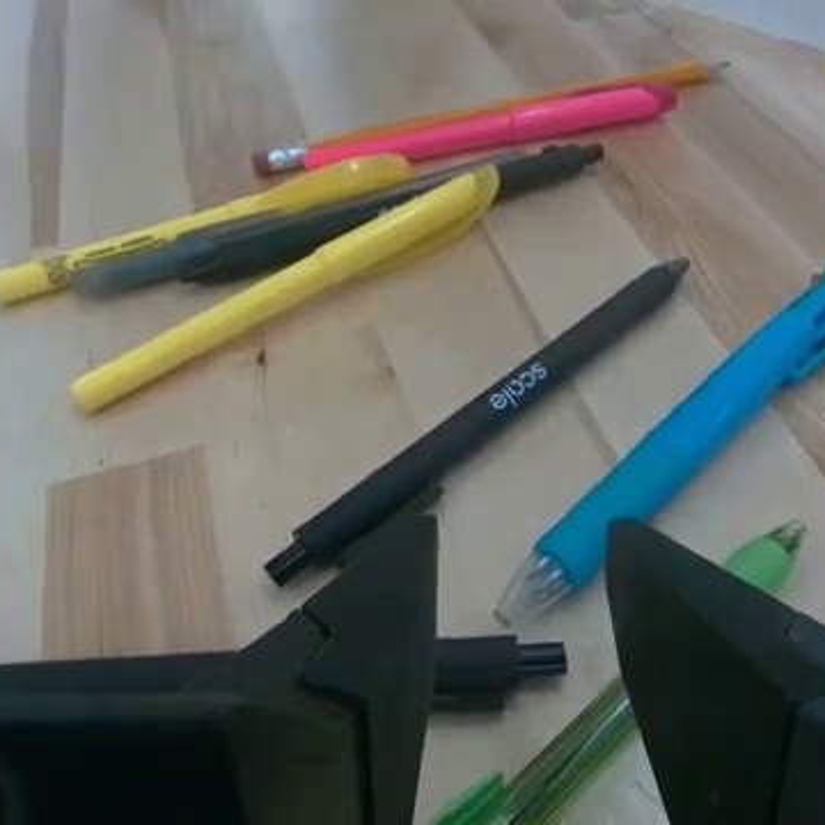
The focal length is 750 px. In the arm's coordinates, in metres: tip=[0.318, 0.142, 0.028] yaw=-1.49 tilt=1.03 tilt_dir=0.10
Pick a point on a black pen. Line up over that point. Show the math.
Black pen: pixel (486, 415)
Spot straight below the gripper: (517, 656)
Error right in the picture ≈ -0.005 m
Error up in the picture ≈ 0.059 m
Picture right, in the arm's axes = (cos(yaw), sin(yaw)) = (cos(-1.49), sin(-1.49)) = (0.081, -0.997)
Picture up, in the arm's axes = (-sin(yaw), cos(yaw)) = (0.997, 0.081)
Move = error right × picture right + error up × picture up = -0.005 × (0.081, -0.997) + 0.059 × (0.997, 0.081) = (0.058, 0.010) m
New position = tip + move = (0.318, 0.142) + (0.058, 0.010) = (0.376, 0.152) m
Length of the move = √(0.058² + 0.010²) = 0.059 m
Already lined up (within 0.02 m)? 0.059 ≥ 0.02, so no
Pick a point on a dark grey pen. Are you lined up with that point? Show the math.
Dark grey pen: pixel (338, 218)
Spot straight below the gripper: (517, 656)
Error right in the picture ≈ -0.049 m
Error up in the picture ≈ 0.137 m
Picture right, in the arm's axes = (cos(yaw), sin(yaw)) = (cos(-1.49), sin(-1.49)) = (0.081, -0.997)
Picture up, in the arm's axes = (-sin(yaw), cos(yaw)) = (0.997, 0.081)
Move = error right × picture right + error up × picture up = -0.049 × (0.081, -0.997) + 0.137 × (0.997, 0.081) = (0.133, 0.060) m
New position = tip + move = (0.318, 0.142) + (0.133, 0.060) = (0.451, 0.202) m
Length of the move = √(0.133² + 0.060²) = 0.146 m
Lined up (within 0.02 m)? 0.146 ≥ 0.02, so no
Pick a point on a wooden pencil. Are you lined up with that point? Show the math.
Wooden pencil: pixel (684, 74)
Spot straight below the gripper: (517, 656)
Error right in the picture ≈ 0.077 m
Error up in the picture ≈ 0.237 m
Picture right, in the arm's axes = (cos(yaw), sin(yaw)) = (cos(-1.49), sin(-1.49)) = (0.081, -0.997)
Picture up, in the arm's axes = (-sin(yaw), cos(yaw)) = (0.997, 0.081)
Move = error right × picture right + error up × picture up = 0.077 × (0.081, -0.997) + 0.237 × (0.997, 0.081) = (0.243, -0.058) m
New position = tip + move = (0.318, 0.142) + (0.243, -0.058) = (0.561, 0.084) m
Length of the move = √(0.243² + (-0.058)²) = 0.250 m
Lined up (within 0.02 m)? 0.250 ≥ 0.02, so no
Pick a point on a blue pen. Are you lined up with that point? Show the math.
Blue pen: pixel (704, 436)
Spot straight below the gripper: (517, 656)
Error right in the picture ≈ 0.045 m
Error up in the picture ≈ 0.051 m
Picture right, in the arm's axes = (cos(yaw), sin(yaw)) = (cos(-1.49), sin(-1.49)) = (0.081, -0.997)
Picture up, in the arm's axes = (-sin(yaw), cos(yaw)) = (0.997, 0.081)
Move = error right × picture right + error up × picture up = 0.045 × (0.081, -0.997) + 0.051 × (0.997, 0.081) = (0.054, -0.041) m
New position = tip + move = (0.318, 0.142) + (0.054, -0.041) = (0.372, 0.101) m
Length of the move = √(0.054² + (-0.041)²) = 0.068 m
Lined up (within 0.02 m)? 0.068 ≥ 0.02, so no
